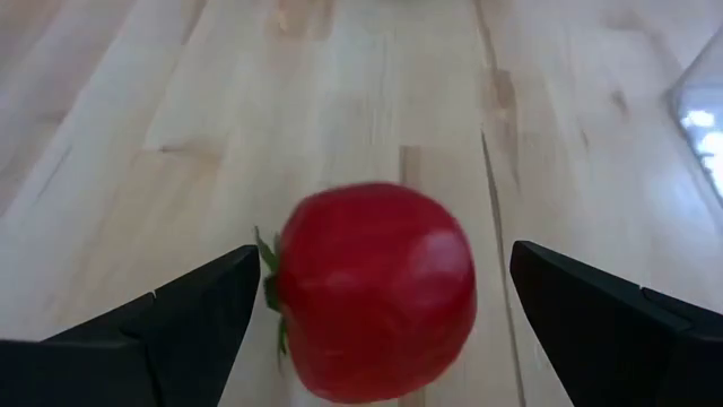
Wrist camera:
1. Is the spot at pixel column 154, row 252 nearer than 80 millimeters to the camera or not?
no
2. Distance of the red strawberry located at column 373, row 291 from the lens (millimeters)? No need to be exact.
88
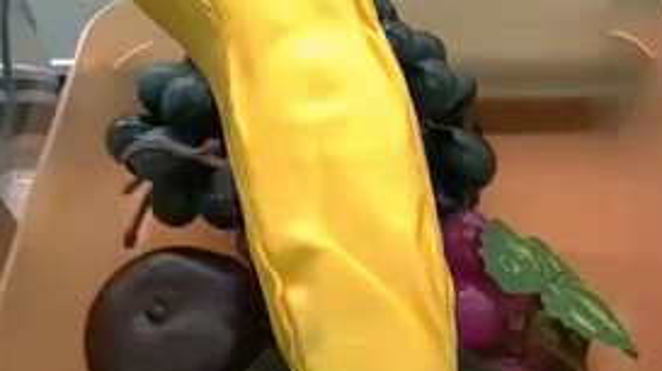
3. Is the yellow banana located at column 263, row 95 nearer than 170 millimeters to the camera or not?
yes
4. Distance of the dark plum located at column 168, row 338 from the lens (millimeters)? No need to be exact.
209
